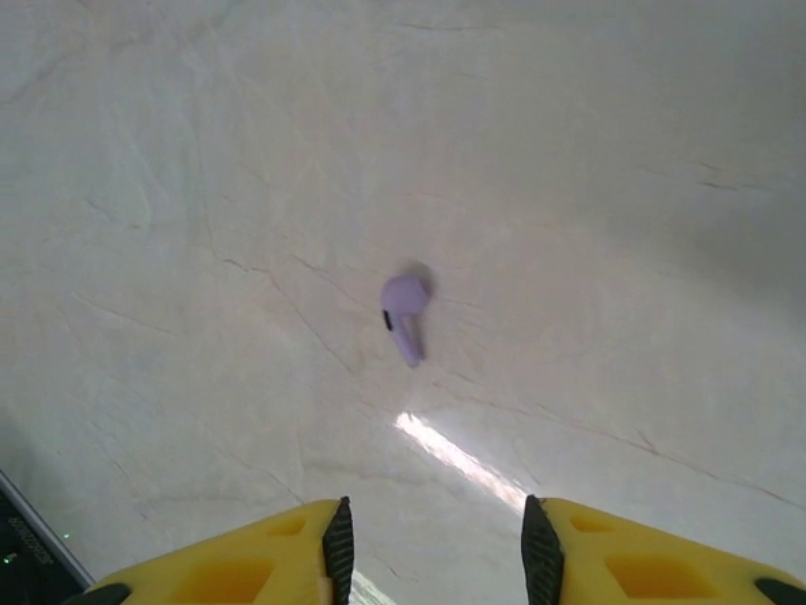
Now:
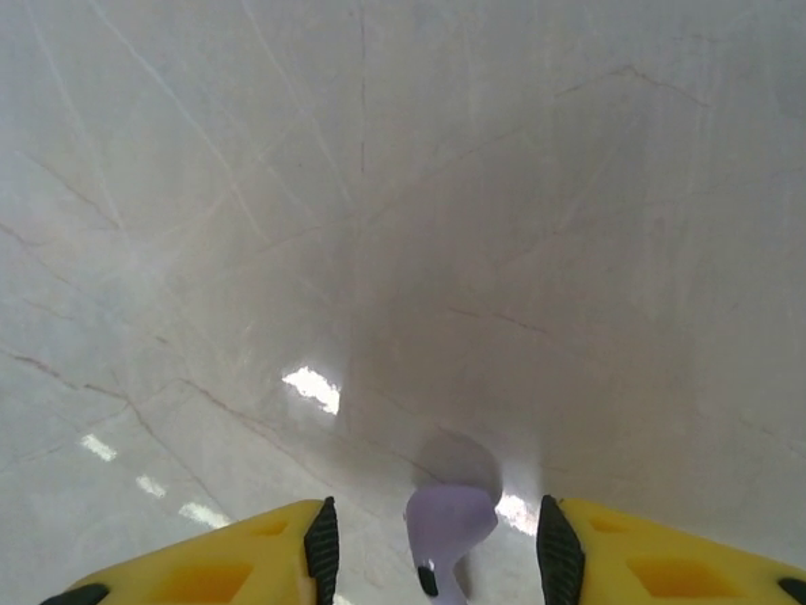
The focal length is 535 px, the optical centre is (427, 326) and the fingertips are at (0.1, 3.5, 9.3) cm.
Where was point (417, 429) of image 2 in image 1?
[392, 258]
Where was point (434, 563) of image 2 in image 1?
[388, 307]
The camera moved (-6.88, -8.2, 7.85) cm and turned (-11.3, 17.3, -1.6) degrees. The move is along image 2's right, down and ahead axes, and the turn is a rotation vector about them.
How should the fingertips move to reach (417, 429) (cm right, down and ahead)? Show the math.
In image 1: (392, 258)
Lens distortion: small
Corrected for the turn = (392, 258) rotated by (11.3, -17.3, 1.6) degrees = (218, 133)
Disparity in y = 133 - 429 = -296 px
Pixels from centre = 133 - 326 = -193 px
Depth = (focal length · move down - pixels from centre · move ahead) / disparity = (535 · (-8.2) - (-193) · 7.85) / (-296) = (-4387 - (-1515.05)) / (-296) = -2871.95 / (-296) = 9.7 cm
Right of the camera = (x - centre x) · depth / focal length = (417 - 427) · 9.7 / 535 = -0.2 cm
Down from the camera = (y - centre y) · depth / focal length = (429 - 326) · 9.7 / 535 = 1.9 cm
Offset = (right, down, depth) - fingertips = (-0.2, 1.9, 9.7) - (0.1, 3.5, 9.3) = (-0.3, -1.6, 0.4) cm
Between the fingers? maybe
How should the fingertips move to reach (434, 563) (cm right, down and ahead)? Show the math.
In image 1: (388, 307)
Lens distortion: small
Corrected for the turn = (388, 307) rotated by (11.3, -17.3, 1.6) degrees = (215, 189)
Disparity in y = 189 - 563 = -374 px
Pixels from centre = 189 - 326 = -137 px
Depth = (focal length · move down - pixels from centre · move ahead) / disparity = (535 · (-8.2) - (-137) · 7.85) / (-374) = (-4387 - (-1075.45)) / (-374) = -3311.55 / (-374) = 8.9 cm
Right of the camera = (x - centre x) · depth / focal length = (434 - 427) · 8.9 / 535 = 0.1 cm
Down from the camera = (y - centre y) · depth / focal length = (563 - 326) · 8.9 / 535 = 3.9 cm
Offset = (right, down, depth) - fingertips = (0.1, 3.9, 8.9) - (0.1, 3.5, 9.3) = (0.0, 0.4, -0.4) cm
Between the fingers? yes
